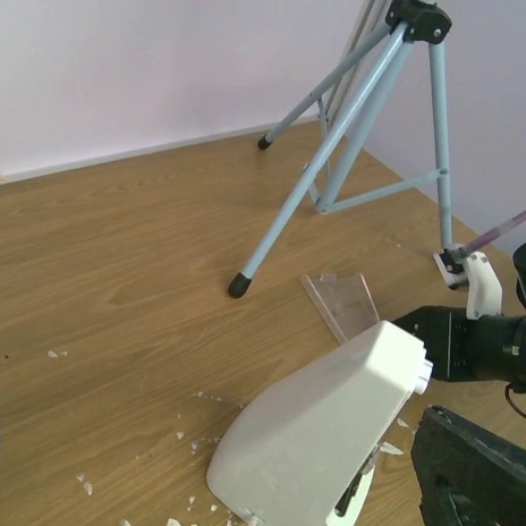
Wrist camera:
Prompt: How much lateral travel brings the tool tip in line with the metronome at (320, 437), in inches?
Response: To be in line with the metronome at (320, 437), the fingertips should slide 2.7 inches right.

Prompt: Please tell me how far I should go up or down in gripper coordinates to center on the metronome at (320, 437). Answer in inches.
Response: For the arm to point straight at the metronome at (320, 437), its up/down shift in the end effector's frame is 4.8 inches down.

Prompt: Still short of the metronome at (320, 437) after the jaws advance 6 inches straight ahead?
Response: No.

